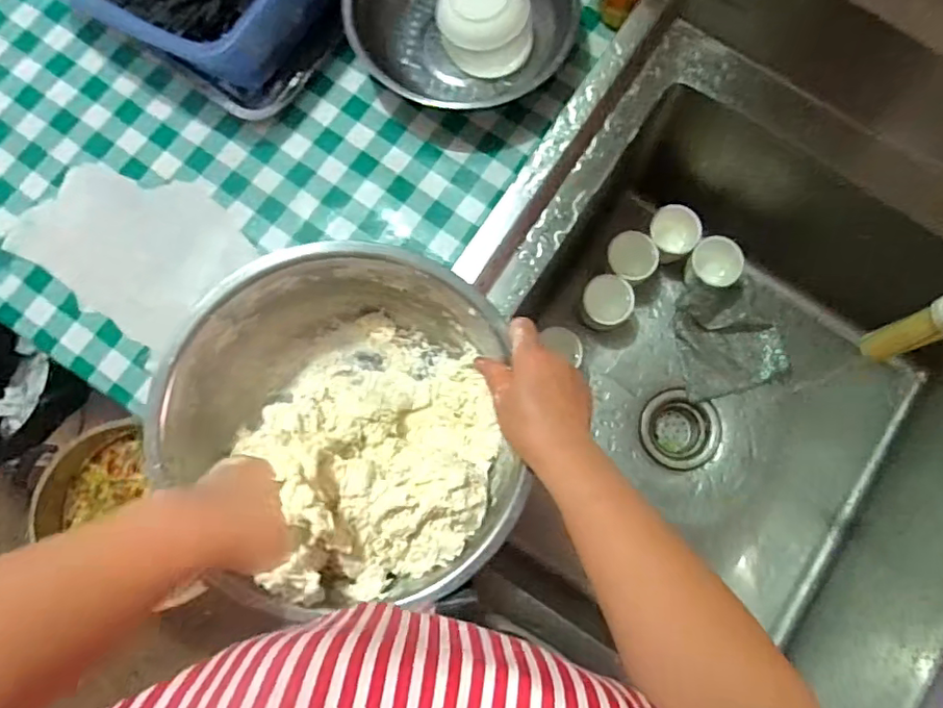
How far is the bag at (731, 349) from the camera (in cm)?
82.9
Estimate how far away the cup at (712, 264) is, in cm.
81.2
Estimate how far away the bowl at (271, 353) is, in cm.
48.9
